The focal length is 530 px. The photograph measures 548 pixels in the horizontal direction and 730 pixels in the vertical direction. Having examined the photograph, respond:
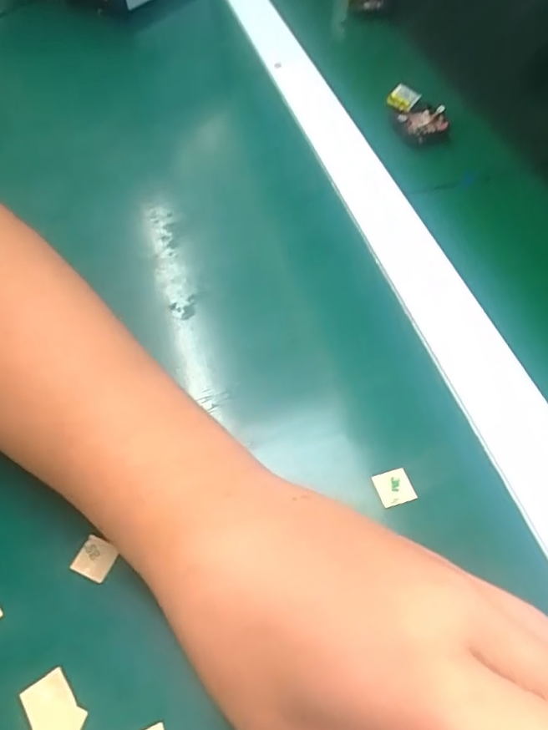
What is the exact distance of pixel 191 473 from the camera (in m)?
0.175

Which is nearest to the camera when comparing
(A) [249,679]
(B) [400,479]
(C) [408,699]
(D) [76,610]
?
(C) [408,699]

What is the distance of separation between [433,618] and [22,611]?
15.9cm

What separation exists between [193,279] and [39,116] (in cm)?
40.0

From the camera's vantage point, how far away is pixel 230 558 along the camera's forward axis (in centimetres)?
15.6

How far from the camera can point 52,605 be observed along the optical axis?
0.208m

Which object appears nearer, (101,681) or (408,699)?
(408,699)

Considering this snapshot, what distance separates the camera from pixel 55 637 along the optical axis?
0.202m

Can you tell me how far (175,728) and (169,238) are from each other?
0.823 ft

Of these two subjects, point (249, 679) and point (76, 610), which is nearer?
point (249, 679)

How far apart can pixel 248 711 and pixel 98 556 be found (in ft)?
0.316

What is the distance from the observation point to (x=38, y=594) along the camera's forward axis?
21.0 centimetres

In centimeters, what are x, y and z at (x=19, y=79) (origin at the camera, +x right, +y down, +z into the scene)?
(-23.9, -26.8, 49.5)

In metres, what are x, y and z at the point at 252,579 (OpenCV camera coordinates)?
(-0.006, 0.061, 0.151)

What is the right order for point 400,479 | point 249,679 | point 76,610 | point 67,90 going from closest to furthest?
1. point 249,679
2. point 76,610
3. point 400,479
4. point 67,90

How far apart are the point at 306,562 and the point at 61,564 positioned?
0.117 meters

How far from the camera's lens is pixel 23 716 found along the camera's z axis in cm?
18.7

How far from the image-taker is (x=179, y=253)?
1.043ft

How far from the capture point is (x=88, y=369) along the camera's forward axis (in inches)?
7.78

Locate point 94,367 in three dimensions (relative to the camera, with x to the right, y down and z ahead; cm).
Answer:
(-6.7, 0.1, 19.8)

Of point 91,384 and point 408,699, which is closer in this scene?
point 408,699

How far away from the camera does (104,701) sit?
190mm

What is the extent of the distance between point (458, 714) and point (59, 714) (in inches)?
5.57
